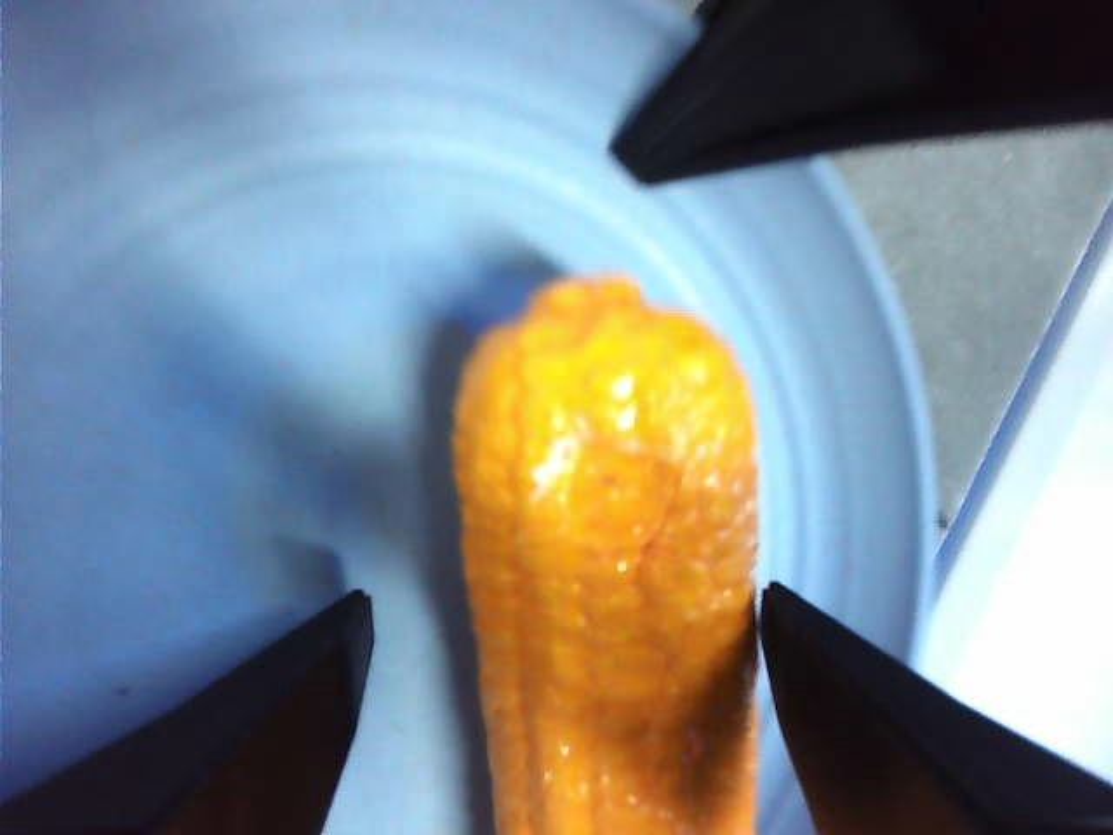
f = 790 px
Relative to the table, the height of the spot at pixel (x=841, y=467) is 8.6 centimetres.
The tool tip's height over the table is 13.4 centimetres.
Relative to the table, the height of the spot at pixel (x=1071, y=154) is 0.0 centimetres.
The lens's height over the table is 25.6 centimetres.
